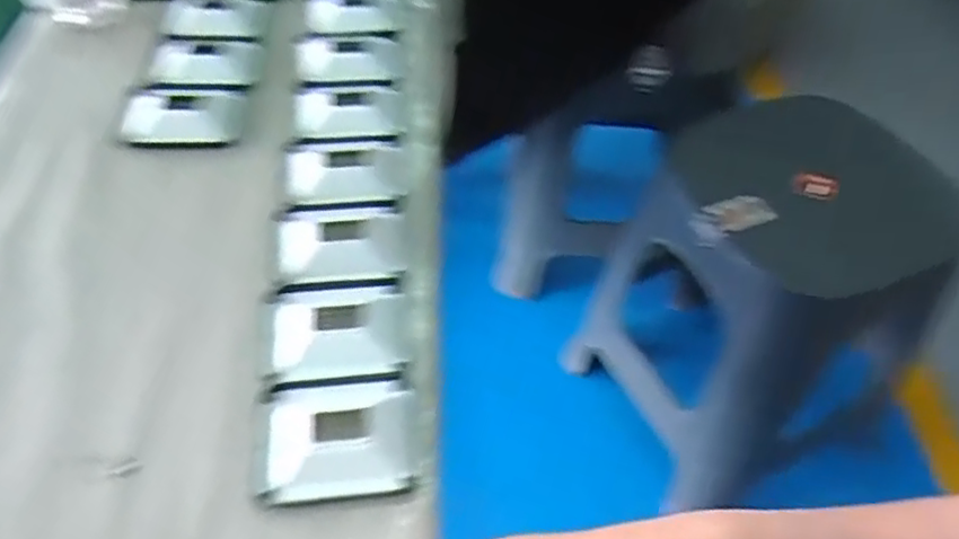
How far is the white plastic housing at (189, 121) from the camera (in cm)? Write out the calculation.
Endpoints: (121, 118), (243, 118)
Physical size ≈ 8.8 cm
Apparent size = 243 − 121 = 122 px
Focal length ≈ 740 px
Depth = focal length × physical size / apparent size = 740 × 8.8 / 122 = 53.4 cm
